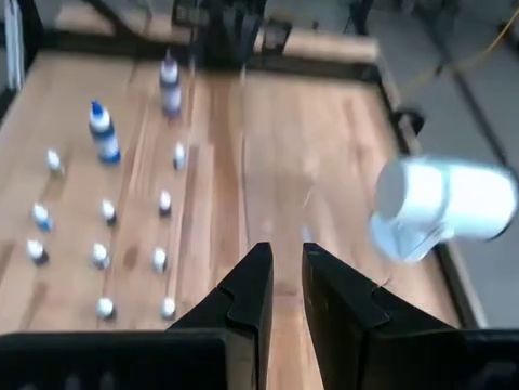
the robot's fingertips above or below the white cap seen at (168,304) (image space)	above
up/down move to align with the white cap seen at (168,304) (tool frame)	down 240 mm
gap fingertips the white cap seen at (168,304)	394 mm
